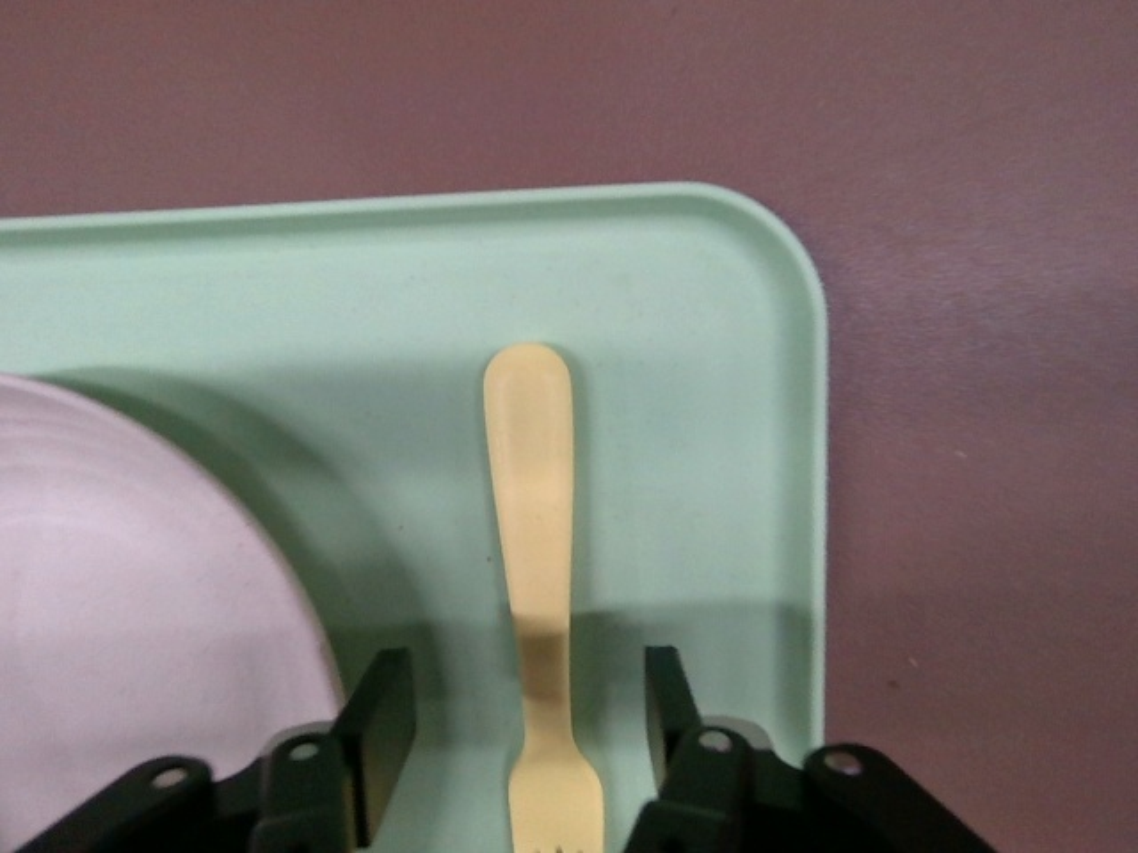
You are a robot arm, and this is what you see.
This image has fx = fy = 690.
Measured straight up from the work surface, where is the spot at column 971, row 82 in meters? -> It's 0.000 meters up.
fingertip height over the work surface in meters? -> The tips are 0.022 meters up.
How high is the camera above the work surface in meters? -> The camera is at 0.178 meters.
